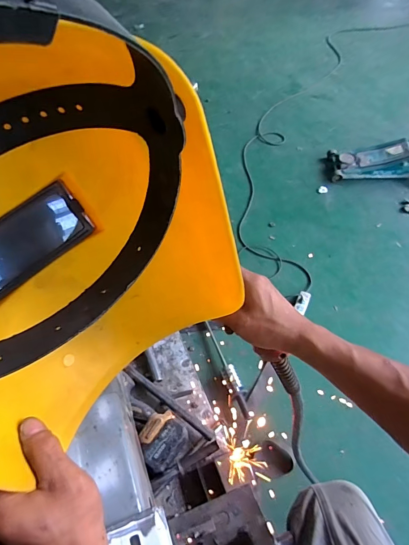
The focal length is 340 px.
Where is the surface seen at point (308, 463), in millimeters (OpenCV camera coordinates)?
(404, 741, 1313)

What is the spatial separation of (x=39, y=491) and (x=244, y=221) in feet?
6.055

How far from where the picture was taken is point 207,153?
20.7 centimetres

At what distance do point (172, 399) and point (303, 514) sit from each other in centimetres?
43.1

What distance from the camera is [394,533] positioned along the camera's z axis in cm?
116.0

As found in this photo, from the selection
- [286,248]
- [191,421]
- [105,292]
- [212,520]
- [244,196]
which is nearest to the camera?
[105,292]

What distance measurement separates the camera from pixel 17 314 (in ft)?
0.948

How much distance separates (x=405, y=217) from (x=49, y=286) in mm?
2155

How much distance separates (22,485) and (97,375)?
13.2 cm

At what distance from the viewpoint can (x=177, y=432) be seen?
75.2 centimetres

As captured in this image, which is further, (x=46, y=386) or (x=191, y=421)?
(x=191, y=421)

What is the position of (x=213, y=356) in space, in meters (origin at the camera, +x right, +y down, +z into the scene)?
(0.037, 0.365, 1.462)

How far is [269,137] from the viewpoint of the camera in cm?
258.6

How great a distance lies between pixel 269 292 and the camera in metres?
0.386

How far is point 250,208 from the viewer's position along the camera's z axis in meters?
2.062

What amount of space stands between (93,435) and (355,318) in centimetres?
140.4

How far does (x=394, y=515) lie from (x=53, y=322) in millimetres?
1449

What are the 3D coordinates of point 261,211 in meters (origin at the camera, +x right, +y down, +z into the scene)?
(0.331, -0.353, 2.051)

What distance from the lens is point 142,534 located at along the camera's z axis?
1.115 ft

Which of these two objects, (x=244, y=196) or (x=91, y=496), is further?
(x=244, y=196)

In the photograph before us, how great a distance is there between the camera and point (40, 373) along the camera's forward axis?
1.005ft

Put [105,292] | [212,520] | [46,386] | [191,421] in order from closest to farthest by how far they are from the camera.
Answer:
[105,292]
[46,386]
[212,520]
[191,421]

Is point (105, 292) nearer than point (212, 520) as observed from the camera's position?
Yes
